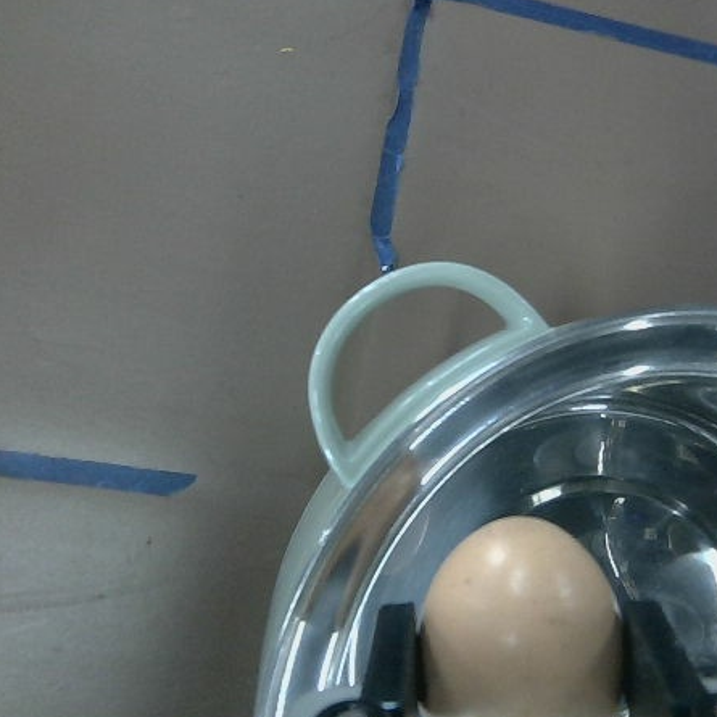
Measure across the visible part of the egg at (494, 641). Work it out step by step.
Real size ≈ 4.0 cm
Opposite edges: (421, 641), (621, 641)
Size in the image = 621 − 421 = 200 px
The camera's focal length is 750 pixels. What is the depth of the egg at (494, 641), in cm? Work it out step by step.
Distance = focal length × real size ÷ size in the image = 750 × 4.0 ÷ 200 = 15.0 cm
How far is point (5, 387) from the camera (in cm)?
29.3
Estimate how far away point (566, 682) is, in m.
0.141
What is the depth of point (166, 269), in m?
0.307
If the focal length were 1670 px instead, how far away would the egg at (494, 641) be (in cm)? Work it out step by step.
Distance = focal length × real size ÷ size in the image = 1670 × 4.0 ÷ 200 = 33.4 cm
